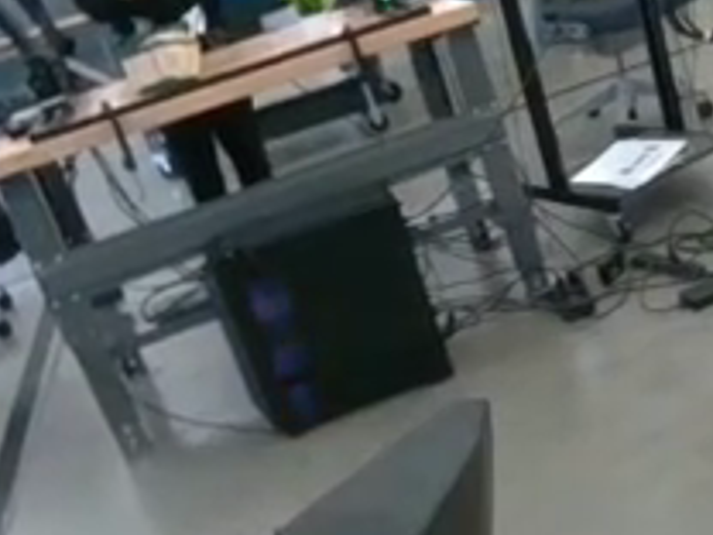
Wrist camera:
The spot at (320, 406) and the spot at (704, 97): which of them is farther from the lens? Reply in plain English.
The spot at (704, 97) is deeper.

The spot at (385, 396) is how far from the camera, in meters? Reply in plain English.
Somewhere near 2.86m.

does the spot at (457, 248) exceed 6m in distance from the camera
nope

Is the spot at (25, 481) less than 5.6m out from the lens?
yep

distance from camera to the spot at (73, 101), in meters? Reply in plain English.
The camera is 3.07m from the spot at (73, 101).

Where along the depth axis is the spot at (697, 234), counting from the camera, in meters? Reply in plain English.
It's 3.14m away.

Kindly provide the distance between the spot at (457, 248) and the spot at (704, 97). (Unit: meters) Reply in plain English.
Estimated: 1.19m.

